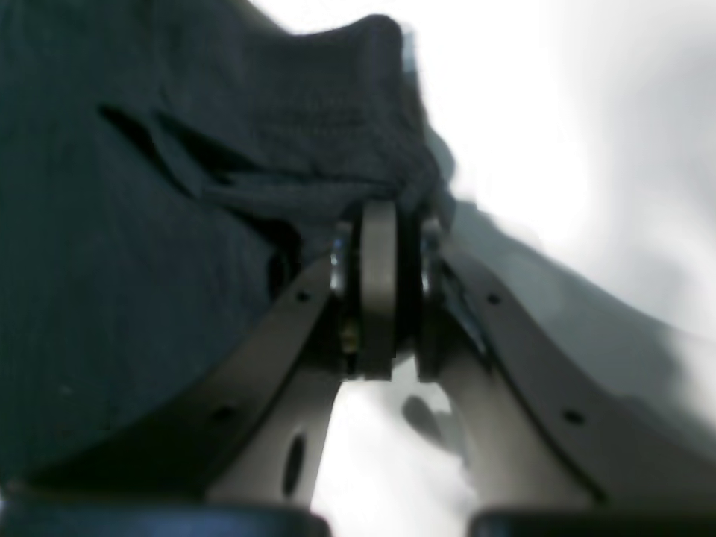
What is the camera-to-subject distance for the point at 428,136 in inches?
4.15

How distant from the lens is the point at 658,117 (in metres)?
0.077

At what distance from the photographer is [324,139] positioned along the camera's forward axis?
125 millimetres

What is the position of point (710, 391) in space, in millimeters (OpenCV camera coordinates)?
(76, 26, 80)

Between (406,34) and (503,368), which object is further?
(406,34)

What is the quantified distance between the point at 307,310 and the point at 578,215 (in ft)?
0.210

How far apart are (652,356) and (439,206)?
0.200ft

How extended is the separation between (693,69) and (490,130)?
4.1cm

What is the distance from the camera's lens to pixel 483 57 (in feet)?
0.320

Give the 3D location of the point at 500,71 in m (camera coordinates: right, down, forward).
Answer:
(0.034, -0.047, 0.095)

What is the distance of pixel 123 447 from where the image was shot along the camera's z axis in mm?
53

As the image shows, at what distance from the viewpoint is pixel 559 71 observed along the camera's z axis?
0.087 meters

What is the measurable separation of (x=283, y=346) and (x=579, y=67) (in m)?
0.084

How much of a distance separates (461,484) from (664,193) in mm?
101

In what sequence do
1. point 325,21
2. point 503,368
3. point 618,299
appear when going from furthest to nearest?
point 325,21, point 618,299, point 503,368

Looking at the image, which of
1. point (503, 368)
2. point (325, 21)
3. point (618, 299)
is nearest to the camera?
point (503, 368)

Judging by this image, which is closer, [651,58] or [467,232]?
[651,58]

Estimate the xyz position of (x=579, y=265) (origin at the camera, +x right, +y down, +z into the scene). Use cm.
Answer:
(5.2, -0.1, 9.1)

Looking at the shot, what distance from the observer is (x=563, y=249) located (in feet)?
0.305

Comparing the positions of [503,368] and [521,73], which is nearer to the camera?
[503,368]

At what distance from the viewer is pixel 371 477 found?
148 millimetres

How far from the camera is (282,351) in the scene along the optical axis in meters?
0.071
